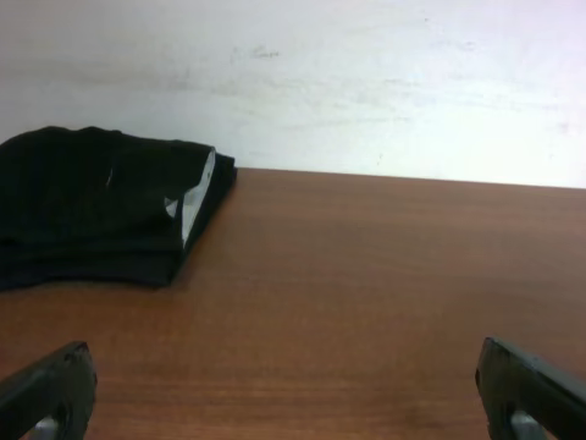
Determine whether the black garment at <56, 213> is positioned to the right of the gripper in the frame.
no

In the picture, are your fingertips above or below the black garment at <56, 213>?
below

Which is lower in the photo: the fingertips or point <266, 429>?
point <266, 429>

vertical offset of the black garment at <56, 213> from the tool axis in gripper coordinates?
down 9.0 centimeters

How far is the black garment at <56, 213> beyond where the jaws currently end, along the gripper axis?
27.7 centimeters

